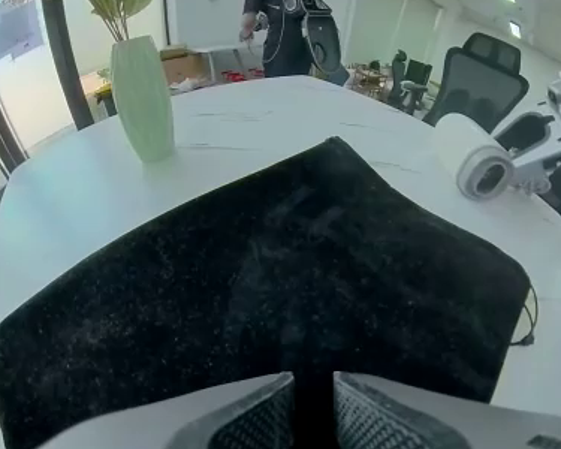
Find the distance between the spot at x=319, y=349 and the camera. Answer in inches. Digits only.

4.1

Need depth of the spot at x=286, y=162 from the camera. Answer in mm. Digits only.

221

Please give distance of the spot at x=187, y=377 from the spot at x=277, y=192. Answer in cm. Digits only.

14.8

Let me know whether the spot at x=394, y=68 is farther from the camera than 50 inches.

Yes

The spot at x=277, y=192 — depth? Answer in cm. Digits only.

19.2

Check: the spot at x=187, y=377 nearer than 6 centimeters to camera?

No

